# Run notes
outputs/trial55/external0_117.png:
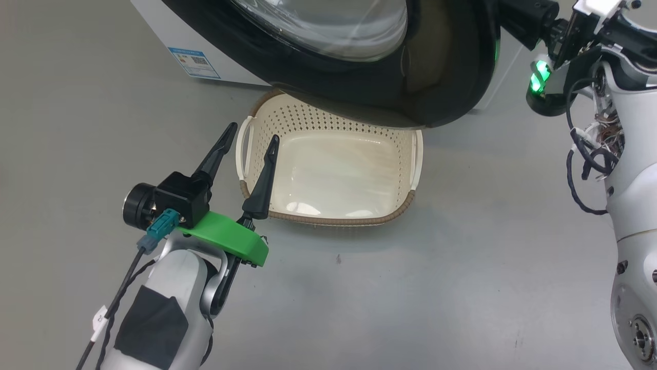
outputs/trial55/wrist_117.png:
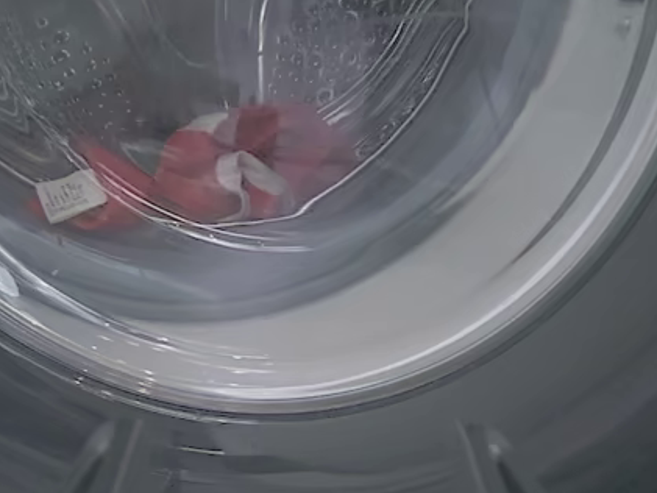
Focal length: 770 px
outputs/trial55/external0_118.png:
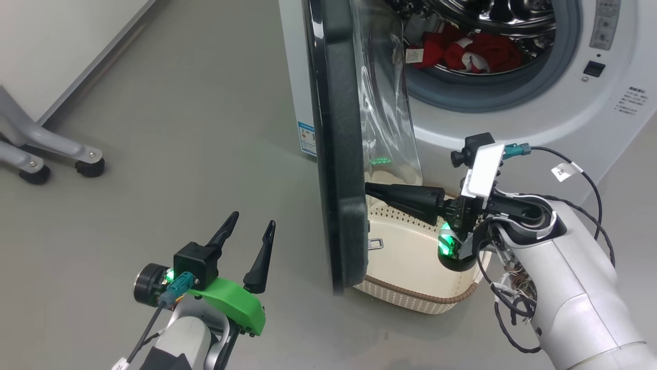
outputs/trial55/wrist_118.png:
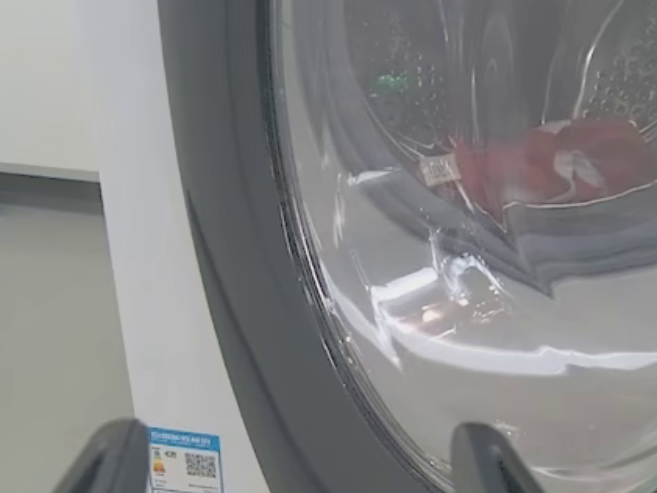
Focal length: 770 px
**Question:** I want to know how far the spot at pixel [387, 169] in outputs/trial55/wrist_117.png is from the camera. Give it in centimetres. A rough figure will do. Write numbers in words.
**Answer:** thirty-seven centimetres

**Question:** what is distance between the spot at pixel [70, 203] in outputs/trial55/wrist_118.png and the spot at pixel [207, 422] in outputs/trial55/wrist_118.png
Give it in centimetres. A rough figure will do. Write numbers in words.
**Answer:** seventy-one centimetres

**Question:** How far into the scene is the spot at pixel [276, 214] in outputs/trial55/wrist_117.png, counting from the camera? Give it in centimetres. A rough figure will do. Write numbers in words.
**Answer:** thirty-nine centimetres

